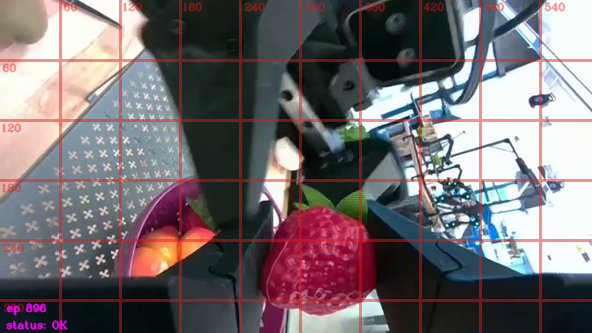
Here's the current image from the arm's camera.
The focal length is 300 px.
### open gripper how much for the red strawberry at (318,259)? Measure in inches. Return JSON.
{"result_in": 1.3}

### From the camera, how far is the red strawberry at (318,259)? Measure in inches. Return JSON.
{"result_in": 3.3}

